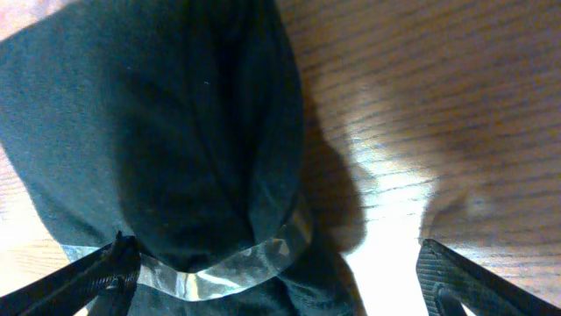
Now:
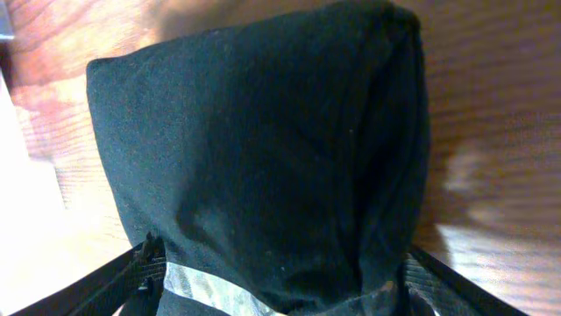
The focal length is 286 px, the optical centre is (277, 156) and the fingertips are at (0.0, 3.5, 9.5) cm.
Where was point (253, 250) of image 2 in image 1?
[137, 211]
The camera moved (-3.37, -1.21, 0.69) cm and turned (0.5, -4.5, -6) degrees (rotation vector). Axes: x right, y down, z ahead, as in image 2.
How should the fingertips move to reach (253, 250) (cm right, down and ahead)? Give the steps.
In image 1: (137, 211)
Lens distortion: small
With the camera's turn undone = (137, 211) rotated by (-0.5, 4.5, 6) degrees = (159, 198)
Parallax in x = 159 - 253 = -94 px
Pixels from centre = 159 - 277 = -118 px
Depth = (focal length * move right - pixels from centre * move ahead) / parallax = (286 * (-3.37) - (-118) * 0.69) / (-94) = (-963.82 - (-81.42)) / (-94) = -882.4 / (-94) = 9.4 cm
Right of the camera = (x - centre x) * depth / focal length = (253 - 277) * 9.4 / 286 = -0.8 cm
Down from the camera = (y - centre y) * depth / focal length = (250 - 156) * 9.4 / 286 = 3.1 cm
Offset = (right, down, depth) - fingertips = (-0.8, 3.1, 9.4) - (0.0, 3.5, 9.5) = (-0.8, -0.4, -0.1) cm
Between the fingers? yes
